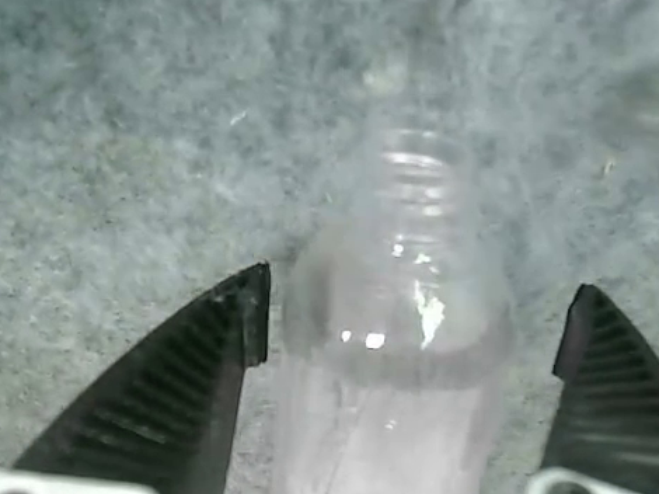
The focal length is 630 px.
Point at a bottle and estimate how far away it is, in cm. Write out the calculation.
Position in the image: (397, 322)
Endpoints: (284, 321), (511, 334)
Size in the image = sqrt((511 - 284)**2 + (334 - 321)**2) = 227 px
Physical size ~ 5.0 cm
Distance from the camera = focal length * physical size / size in the image = 630 * 5.0 / 227 = 13.9 cm
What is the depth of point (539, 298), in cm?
13.8
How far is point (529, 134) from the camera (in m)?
0.120
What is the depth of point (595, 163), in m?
0.122
